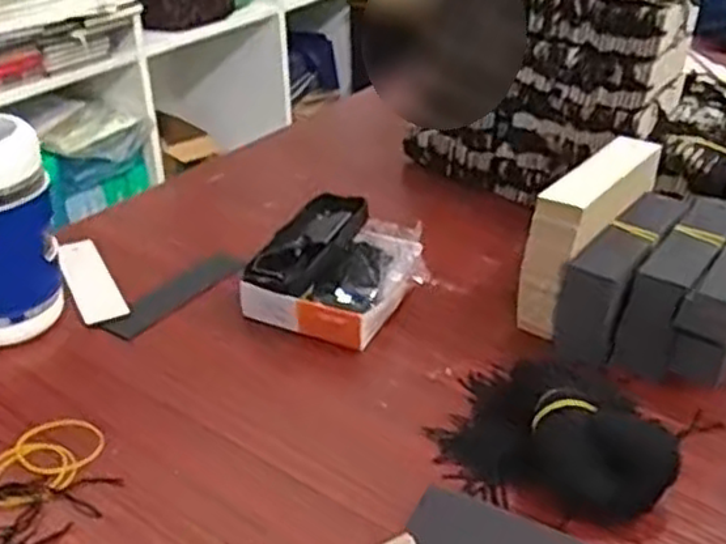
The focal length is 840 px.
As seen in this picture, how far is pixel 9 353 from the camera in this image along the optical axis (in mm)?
578

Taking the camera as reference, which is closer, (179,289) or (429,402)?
(429,402)

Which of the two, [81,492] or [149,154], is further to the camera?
[149,154]

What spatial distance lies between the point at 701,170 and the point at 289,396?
0.375 meters

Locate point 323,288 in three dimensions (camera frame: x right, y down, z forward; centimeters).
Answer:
(-2.9, 1.2, 61.0)

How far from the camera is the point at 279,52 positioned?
7.050ft

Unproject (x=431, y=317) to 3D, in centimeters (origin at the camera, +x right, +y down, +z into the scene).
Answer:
(5.0, 3.3, 61.1)

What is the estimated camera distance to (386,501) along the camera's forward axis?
46.5 centimetres

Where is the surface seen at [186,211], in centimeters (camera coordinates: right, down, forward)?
(-16.2, -5.6, 76.1)

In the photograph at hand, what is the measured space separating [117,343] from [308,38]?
2.048 m

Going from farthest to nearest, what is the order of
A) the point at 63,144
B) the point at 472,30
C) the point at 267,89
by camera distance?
the point at 267,89 → the point at 63,144 → the point at 472,30

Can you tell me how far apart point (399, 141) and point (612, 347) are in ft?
1.257

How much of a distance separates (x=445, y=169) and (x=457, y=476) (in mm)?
410

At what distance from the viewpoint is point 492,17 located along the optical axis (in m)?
0.734

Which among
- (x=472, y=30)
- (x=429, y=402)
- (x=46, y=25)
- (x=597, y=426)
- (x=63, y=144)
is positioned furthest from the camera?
(x=63, y=144)

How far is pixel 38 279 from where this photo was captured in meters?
0.571

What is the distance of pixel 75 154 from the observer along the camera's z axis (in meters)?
1.698

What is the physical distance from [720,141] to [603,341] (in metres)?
0.255

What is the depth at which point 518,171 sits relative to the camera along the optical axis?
29.88 inches

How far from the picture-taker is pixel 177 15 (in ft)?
5.903

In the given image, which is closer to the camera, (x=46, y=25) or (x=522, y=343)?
(x=522, y=343)

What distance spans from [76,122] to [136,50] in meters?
0.193

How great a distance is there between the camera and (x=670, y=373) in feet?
1.810
